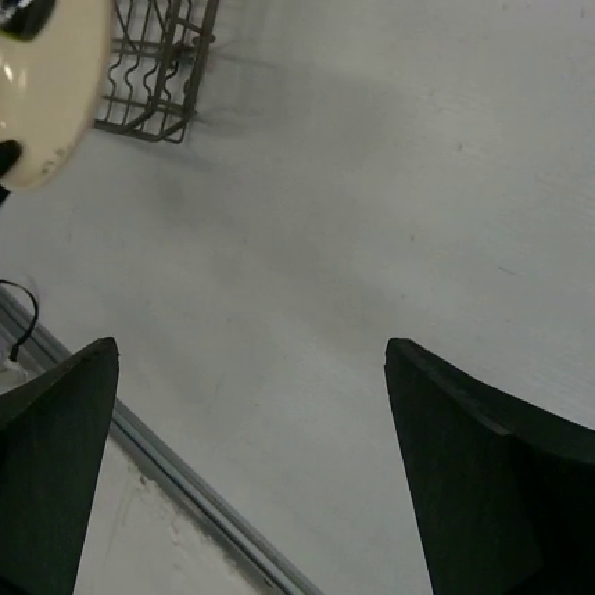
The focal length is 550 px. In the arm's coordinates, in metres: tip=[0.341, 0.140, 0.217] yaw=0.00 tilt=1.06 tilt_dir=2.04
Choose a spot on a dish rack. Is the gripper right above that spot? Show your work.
Dish rack: pixel (151, 54)
Where the gripper would land: (490, 316)
Gap right in the picture: about -0.290 m
Gap up in the picture: about 0.237 m
Picture right, in the arm's axes = (cos(yaw), sin(yaw)) = (cos(0.00), sin(0.00)) = (1.000, 0.000)
Picture up, in the arm's axes = (-sin(yaw), cos(yaw)) = (0.000, 1.000)
Move = gap right * picture right + gap up * picture up = -0.290 * (1.000, 0.000) + 0.237 * (0.000, 1.000) = (-0.290, 0.237) m
New position = tip + move = (0.341, 0.140) + (-0.290, 0.237) = (0.051, 0.377) m
Length of the move = sqrt((-0.290)^2 + 0.237^2) = 0.375 m
Lined up (within 0.02 m)? 0.375 >= 0.02, so no
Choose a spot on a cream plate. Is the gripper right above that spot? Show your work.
Cream plate: pixel (46, 60)
Where the gripper would land: (490, 316)
Gap right in the picture: about -0.226 m
Gap up in the picture: about 0.167 m
Picture right, in the arm's axes = (cos(yaw), sin(yaw)) = (cos(0.00), sin(0.00)) = (1.000, 0.000)
Picture up, in the arm's axes = (-sin(yaw), cos(yaw)) = (0.000, 1.000)
Move = gap right * picture right + gap up * picture up = -0.226 * (1.000, 0.000) + 0.167 * (0.000, 1.000) = (-0.226, 0.167) m
New position = tip + move = (0.341, 0.140) + (-0.226, 0.167) = (0.115, 0.307) m
Length of the move = sqrt((-0.226)^2 + 0.167^2) = 0.281 m
Lined up (within 0.02 m)? 0.281 >= 0.02, so no
